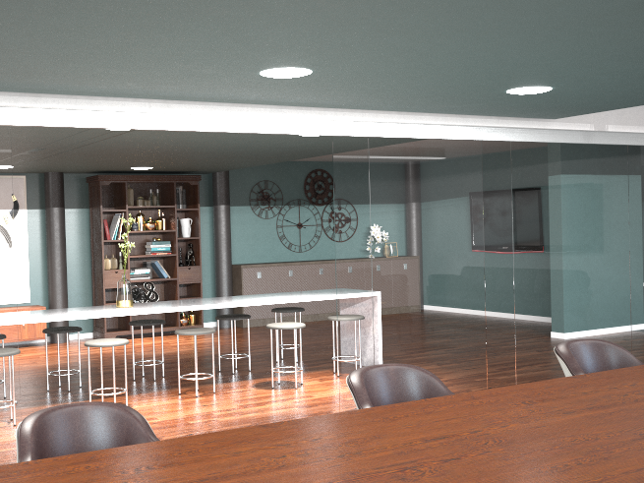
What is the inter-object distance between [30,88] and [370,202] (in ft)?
7.72

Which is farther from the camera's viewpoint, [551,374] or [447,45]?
[551,374]

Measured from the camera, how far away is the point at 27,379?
7719mm

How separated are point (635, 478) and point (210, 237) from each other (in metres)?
9.78

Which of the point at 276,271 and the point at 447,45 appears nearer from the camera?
the point at 447,45

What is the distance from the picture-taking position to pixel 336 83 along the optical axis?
14.7 ft

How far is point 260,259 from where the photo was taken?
1195cm

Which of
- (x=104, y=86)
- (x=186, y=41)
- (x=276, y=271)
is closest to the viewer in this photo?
(x=186, y=41)

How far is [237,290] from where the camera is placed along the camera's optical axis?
37.6 ft

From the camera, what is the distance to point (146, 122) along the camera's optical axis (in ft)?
16.0

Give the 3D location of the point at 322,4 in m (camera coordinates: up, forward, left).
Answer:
(0.78, 2.88, 0.00)

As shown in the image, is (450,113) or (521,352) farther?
(521,352)

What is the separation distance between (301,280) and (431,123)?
20.2 ft

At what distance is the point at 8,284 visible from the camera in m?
4.48

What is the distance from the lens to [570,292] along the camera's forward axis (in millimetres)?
6761

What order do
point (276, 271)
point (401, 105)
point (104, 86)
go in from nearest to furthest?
1. point (104, 86)
2. point (401, 105)
3. point (276, 271)

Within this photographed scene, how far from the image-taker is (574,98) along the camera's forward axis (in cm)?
542

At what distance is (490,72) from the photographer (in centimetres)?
433

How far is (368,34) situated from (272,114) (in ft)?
6.32

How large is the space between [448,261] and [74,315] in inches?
108

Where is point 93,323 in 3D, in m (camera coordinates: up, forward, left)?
(-1.00, 10.57, 2.80)

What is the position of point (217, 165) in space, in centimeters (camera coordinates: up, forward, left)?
(88, 1003, 121)

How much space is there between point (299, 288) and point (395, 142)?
6.16 m
